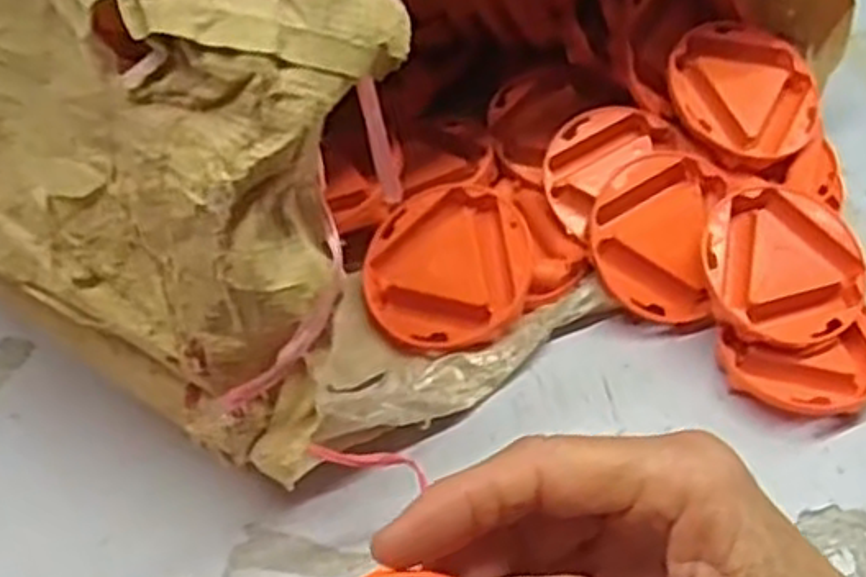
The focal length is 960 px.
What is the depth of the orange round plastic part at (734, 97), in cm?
39.1
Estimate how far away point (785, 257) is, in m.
0.356
